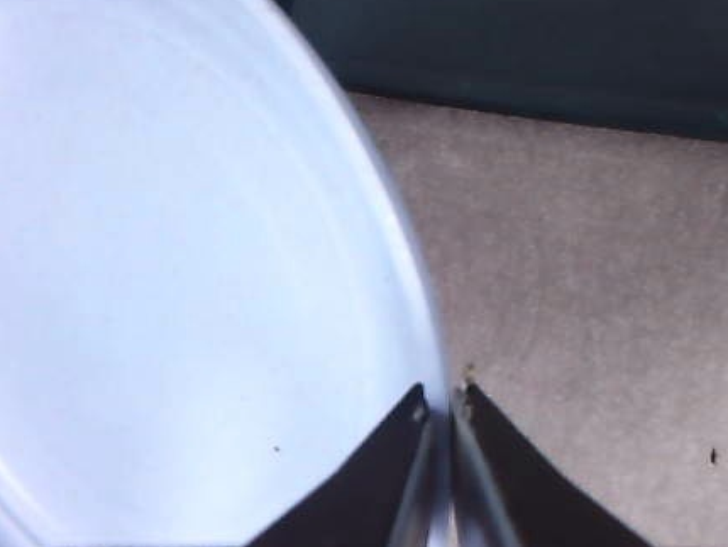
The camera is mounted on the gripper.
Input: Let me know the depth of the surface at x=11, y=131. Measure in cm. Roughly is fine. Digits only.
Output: 18
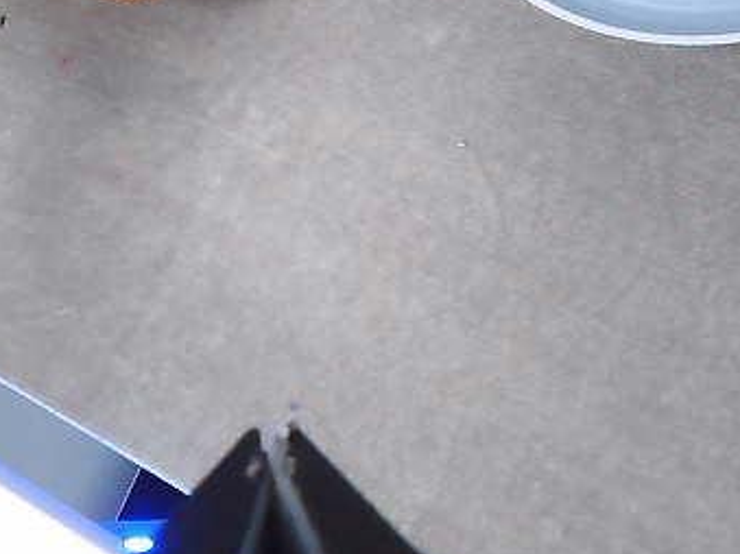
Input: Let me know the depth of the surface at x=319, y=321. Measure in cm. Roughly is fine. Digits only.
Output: 40
